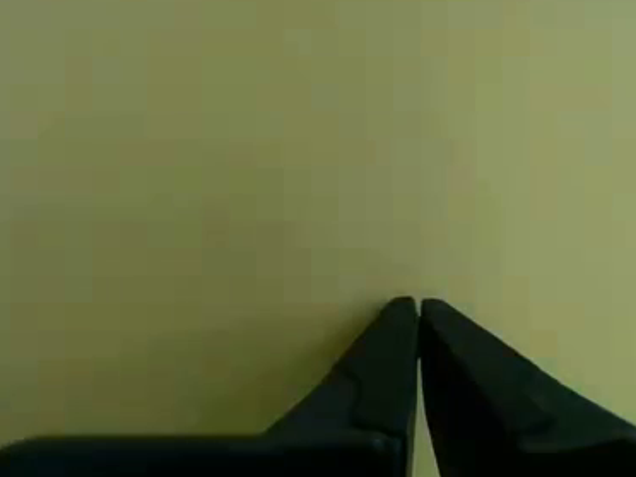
depth of the point at column 58, row 101
Give it in mm. Just the number. -> 79
how far away is the point at column 130, row 29 from the camera in this shot
Give it in mm. Just the number. -> 83
From where this photo was taken, how far away is the point at column 180, row 190, in mm? Just the number. -> 85
Camera-to-point at column 241, row 224 range, in mm? Just the number. -> 89
